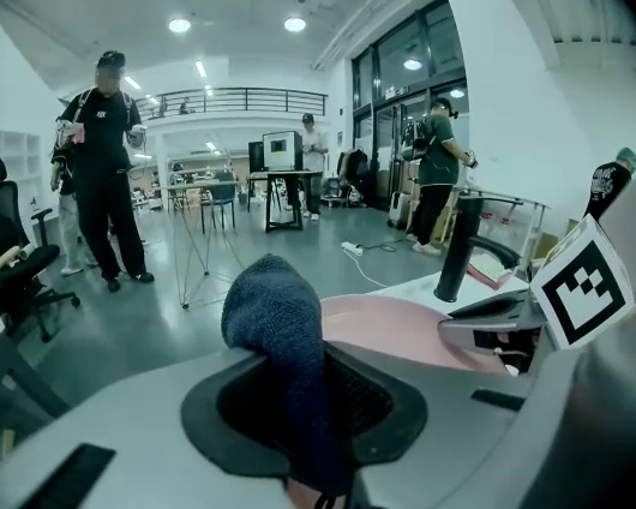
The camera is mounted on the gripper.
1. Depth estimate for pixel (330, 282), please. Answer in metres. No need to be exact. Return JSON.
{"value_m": 1.3}
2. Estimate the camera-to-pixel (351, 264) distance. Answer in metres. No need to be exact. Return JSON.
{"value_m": 1.5}
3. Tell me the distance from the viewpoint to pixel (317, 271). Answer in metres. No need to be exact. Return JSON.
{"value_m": 1.4}
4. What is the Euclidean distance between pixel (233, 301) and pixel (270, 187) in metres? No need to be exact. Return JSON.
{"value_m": 2.2}
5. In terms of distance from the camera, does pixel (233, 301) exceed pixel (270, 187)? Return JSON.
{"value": false}
